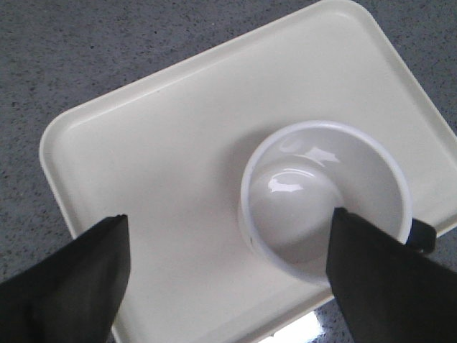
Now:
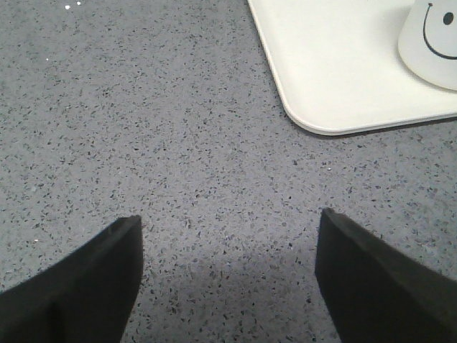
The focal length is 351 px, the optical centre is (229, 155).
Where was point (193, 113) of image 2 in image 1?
out of view
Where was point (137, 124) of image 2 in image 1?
out of view
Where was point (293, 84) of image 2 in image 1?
[132, 309]
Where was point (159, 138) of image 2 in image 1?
out of view
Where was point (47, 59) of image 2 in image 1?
out of view
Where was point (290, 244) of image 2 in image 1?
out of view
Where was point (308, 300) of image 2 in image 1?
out of view
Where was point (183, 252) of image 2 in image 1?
out of view
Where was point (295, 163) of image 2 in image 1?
out of view
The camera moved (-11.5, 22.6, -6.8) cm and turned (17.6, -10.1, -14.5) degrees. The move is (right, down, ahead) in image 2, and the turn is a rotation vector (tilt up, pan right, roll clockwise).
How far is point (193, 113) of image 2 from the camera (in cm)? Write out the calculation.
Match in image 1: out of view, so can't triangulate
Depth by eye ≈ 27.7 cm
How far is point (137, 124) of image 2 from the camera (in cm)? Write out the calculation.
Match in image 1: out of view, so can't triangulate
Depth by eye ≈ 27.1 cm
